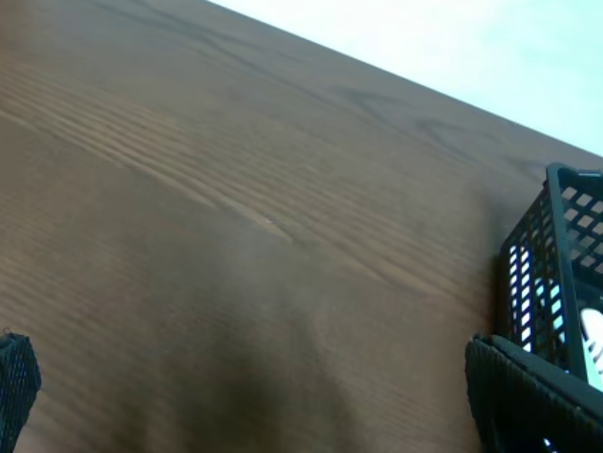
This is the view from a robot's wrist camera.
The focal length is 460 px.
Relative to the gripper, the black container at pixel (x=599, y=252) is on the right.
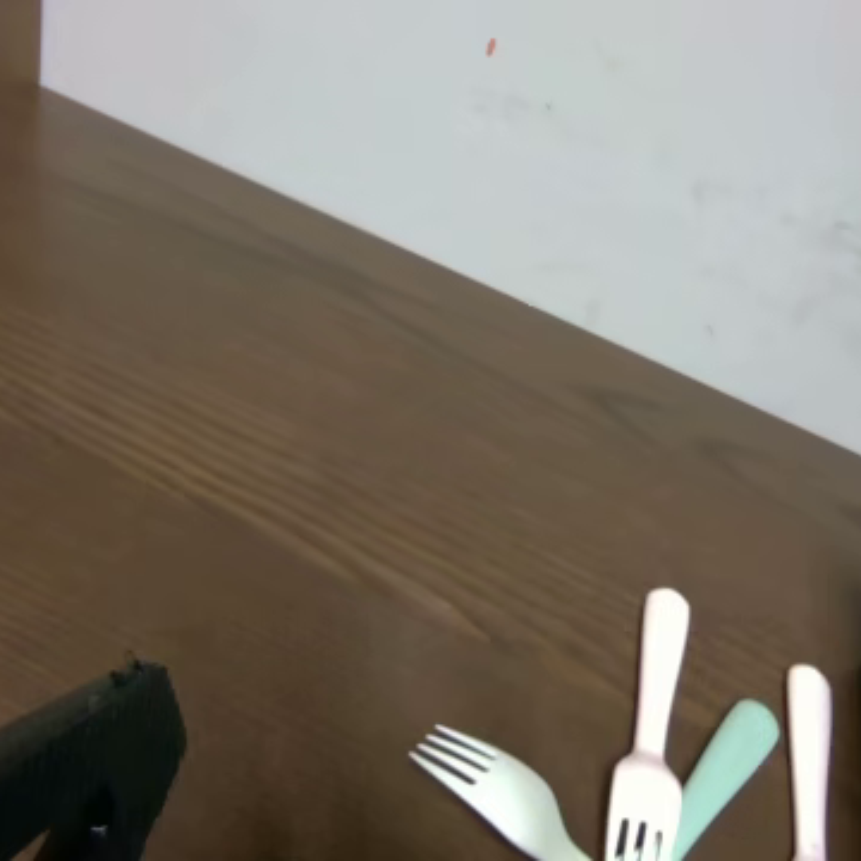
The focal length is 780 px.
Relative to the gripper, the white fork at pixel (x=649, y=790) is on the right.
